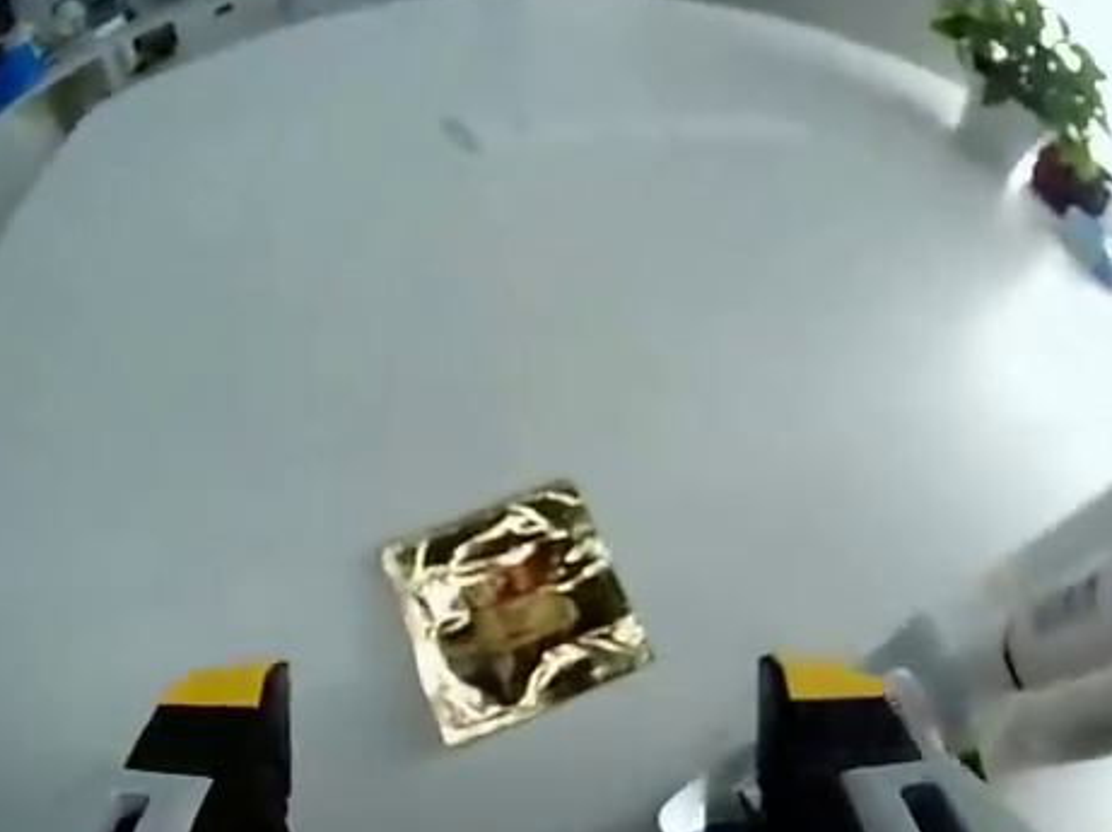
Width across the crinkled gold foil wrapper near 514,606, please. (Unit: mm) 61 mm
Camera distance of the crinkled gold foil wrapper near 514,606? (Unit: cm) 14.0 cm
